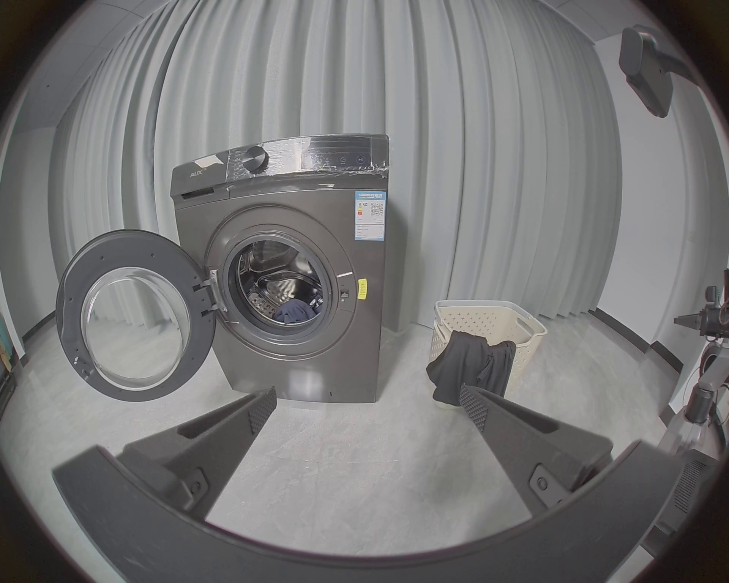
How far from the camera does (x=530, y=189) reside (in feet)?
2.84

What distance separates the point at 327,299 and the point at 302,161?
0.34 meters

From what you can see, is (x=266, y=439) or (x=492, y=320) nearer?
(x=266, y=439)

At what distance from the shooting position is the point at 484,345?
0.49 metres

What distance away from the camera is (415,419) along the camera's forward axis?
636mm

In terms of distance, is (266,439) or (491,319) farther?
(491,319)

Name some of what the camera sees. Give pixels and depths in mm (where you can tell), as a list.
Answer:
- open door [133, 315]
- machine [365, 319]: 538 mm

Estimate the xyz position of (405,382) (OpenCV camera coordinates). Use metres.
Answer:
(0.182, 0.403, 0.811)

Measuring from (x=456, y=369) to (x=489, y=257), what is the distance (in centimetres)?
84.0

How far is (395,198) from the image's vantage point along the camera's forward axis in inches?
35.53

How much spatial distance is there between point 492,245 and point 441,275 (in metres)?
0.37

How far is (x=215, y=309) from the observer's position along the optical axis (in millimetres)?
503

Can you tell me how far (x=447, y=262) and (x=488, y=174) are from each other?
522 millimetres

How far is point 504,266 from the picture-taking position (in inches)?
40.00

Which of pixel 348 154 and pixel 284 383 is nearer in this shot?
pixel 348 154

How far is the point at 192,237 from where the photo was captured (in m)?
0.44

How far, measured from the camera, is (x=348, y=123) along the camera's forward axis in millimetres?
764

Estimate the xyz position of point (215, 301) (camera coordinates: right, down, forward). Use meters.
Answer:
(-0.453, 0.034, 0.513)
